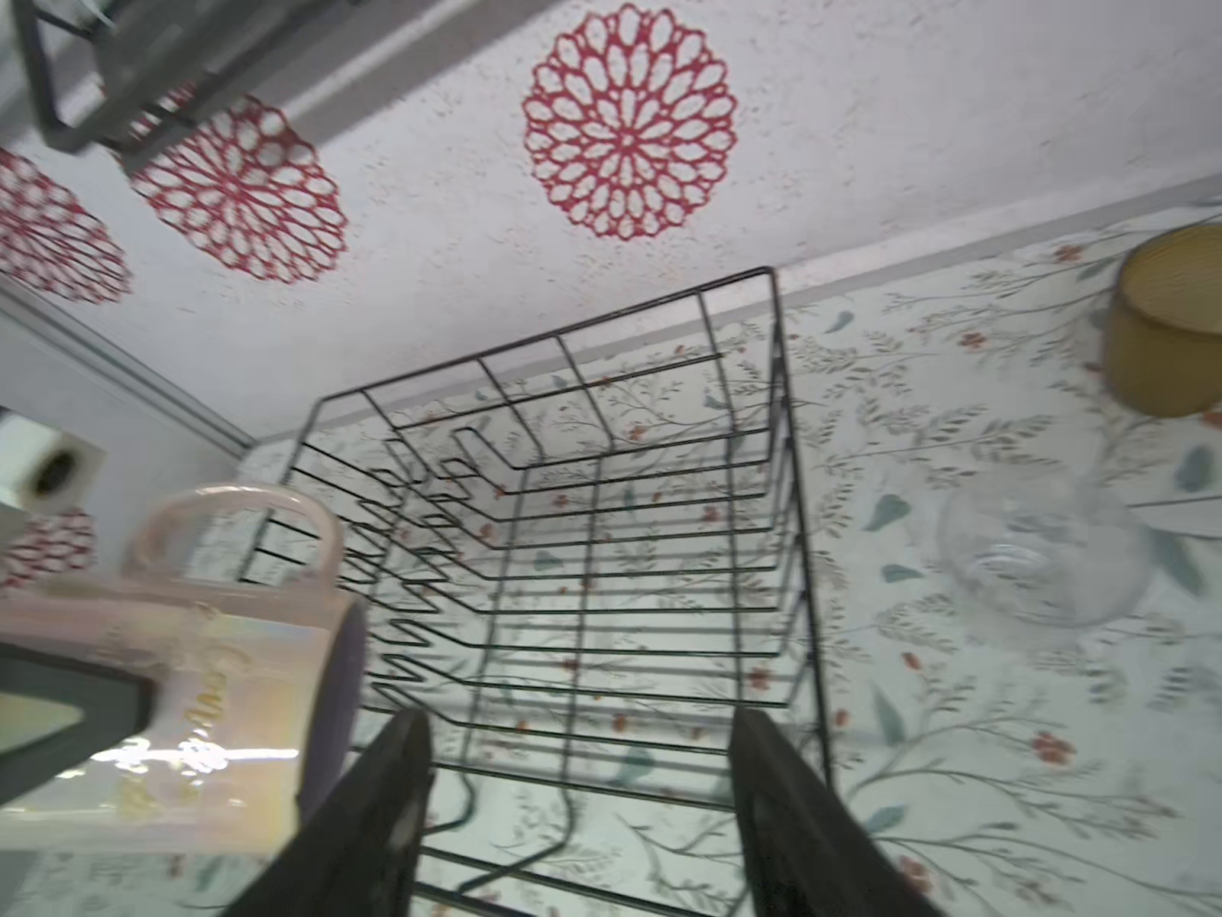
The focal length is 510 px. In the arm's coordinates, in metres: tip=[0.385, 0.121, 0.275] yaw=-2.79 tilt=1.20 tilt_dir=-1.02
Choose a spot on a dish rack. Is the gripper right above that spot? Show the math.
Dish rack: at (558, 485)
Spot straight below the gripper: (794, 839)
Gap right in the image: about -0.143 m
Gap up in the image: about 0.255 m
Image right, in the arm's axes = (cos(yaw), sin(yaw)) = (cos(-2.79), sin(-2.79)) = (-0.939, -0.344)
Image up, in the arm's axes = (-sin(yaw), cos(yaw)) = (0.344, -0.939)
Move = gap right * image right + gap up * image up = -0.143 * (-0.939, -0.344) + 0.255 * (0.344, -0.939) = (0.222, -0.190) m
Target = tip + move = (0.385, 0.121) + (0.222, -0.190) = (0.607, -0.069) m
Length of the move = sqrt(0.222^2 + (-0.190)^2) = 0.292 m
Lined up (within 0.02 m)? 0.292 >= 0.02, so no
